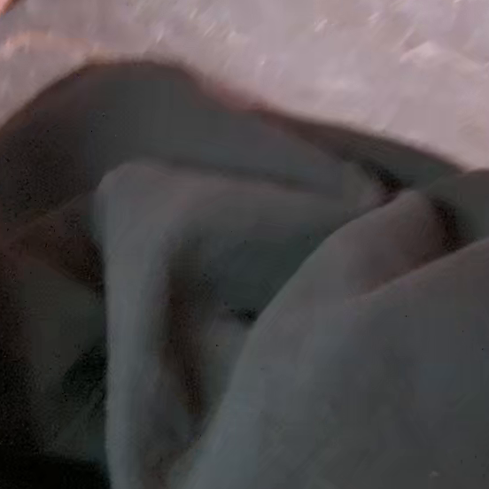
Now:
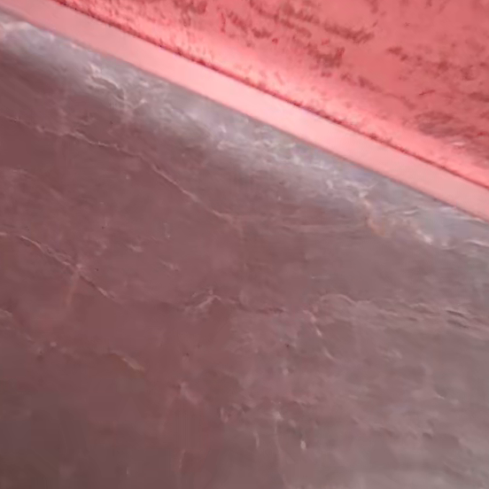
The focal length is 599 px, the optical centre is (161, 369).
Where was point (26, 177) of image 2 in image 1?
out of view
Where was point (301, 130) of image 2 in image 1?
out of view
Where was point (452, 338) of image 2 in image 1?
out of view
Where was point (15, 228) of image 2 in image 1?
out of view
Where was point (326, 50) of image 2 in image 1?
out of view
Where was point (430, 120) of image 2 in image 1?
out of view
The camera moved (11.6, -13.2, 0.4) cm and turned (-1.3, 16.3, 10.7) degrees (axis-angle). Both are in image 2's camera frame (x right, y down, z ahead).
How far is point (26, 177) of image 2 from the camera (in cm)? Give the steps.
Same point in image 1: out of view, so can't triangulate
Depth ≈ 32.6 cm
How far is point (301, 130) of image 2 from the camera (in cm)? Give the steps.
Same point in image 1: out of view, so can't triangulate
Depth ≈ 34.1 cm
